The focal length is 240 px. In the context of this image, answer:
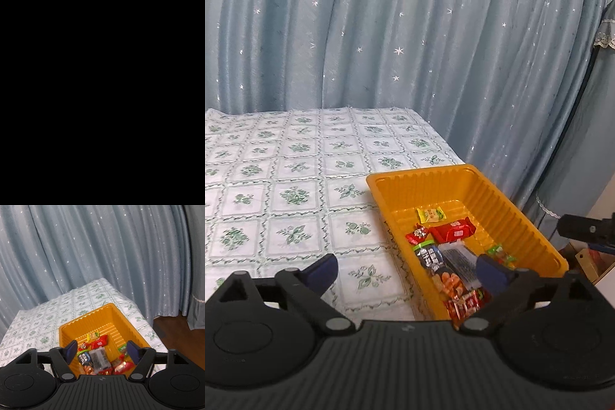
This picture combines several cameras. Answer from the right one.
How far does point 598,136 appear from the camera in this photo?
2.798 ft

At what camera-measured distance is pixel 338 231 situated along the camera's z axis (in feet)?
1.152

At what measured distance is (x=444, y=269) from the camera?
0.996 feet

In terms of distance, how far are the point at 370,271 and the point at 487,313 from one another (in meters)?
0.262

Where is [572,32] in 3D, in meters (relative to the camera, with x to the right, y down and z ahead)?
(0.836, -0.874, 0.731)

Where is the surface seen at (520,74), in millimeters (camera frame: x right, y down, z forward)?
(549, -643, 949)

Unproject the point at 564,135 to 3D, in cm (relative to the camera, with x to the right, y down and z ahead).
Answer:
(86.9, -38.3, 107.1)

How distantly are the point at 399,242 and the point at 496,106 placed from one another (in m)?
1.018

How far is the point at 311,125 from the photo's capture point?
1.942ft

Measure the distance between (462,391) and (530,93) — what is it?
4.352 feet

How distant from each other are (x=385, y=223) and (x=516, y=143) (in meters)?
1.116

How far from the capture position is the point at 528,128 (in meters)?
1.136

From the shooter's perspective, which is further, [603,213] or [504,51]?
[603,213]

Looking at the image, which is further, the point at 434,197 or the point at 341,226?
the point at 434,197

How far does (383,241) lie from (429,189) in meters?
0.129

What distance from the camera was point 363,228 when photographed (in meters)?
0.364

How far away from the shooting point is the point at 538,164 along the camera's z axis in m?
1.243

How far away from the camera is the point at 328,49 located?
0.609 m

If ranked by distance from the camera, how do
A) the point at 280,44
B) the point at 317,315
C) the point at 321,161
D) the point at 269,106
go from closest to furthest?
the point at 317,315 → the point at 321,161 → the point at 280,44 → the point at 269,106

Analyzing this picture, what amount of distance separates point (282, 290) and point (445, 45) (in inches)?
38.36

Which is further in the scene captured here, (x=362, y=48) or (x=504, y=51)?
(x=504, y=51)

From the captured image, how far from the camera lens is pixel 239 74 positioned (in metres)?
0.549

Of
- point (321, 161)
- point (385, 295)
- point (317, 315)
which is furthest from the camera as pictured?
point (321, 161)
